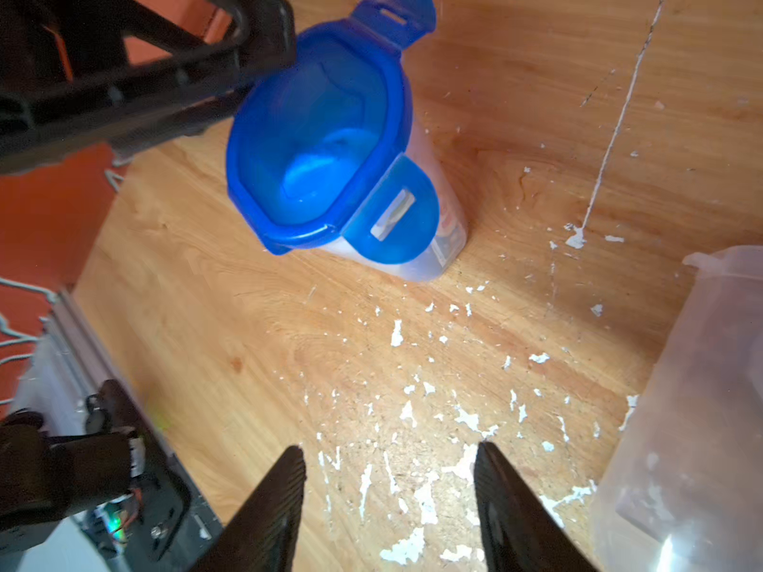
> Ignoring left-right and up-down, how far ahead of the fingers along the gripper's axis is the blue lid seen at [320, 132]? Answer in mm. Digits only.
70
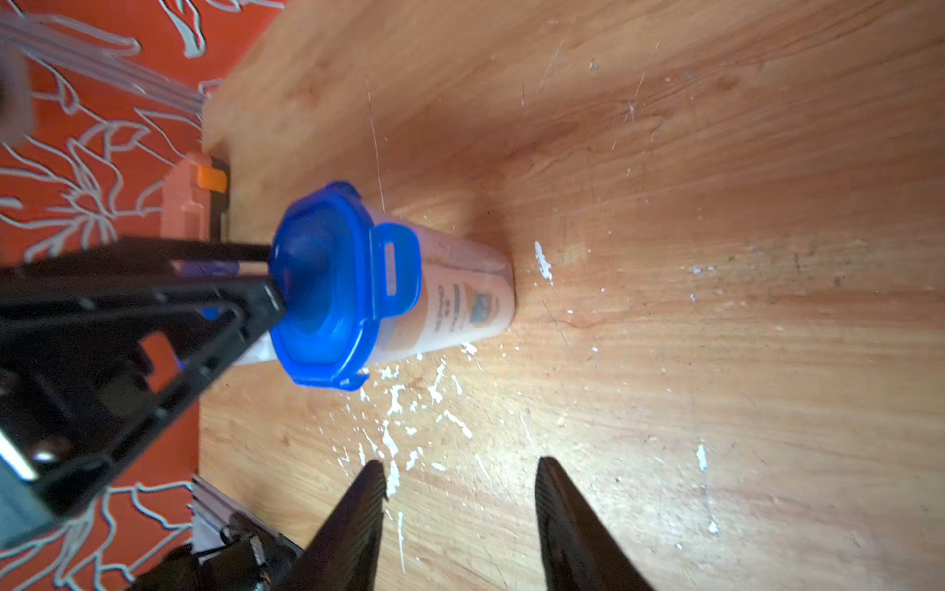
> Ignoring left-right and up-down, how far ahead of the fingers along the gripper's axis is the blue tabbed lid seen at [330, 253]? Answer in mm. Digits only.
71
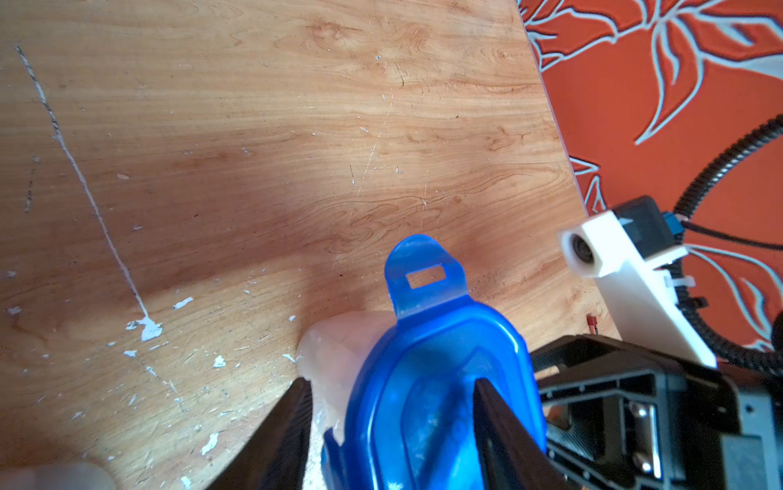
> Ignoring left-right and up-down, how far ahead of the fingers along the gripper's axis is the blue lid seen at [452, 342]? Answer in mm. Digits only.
8
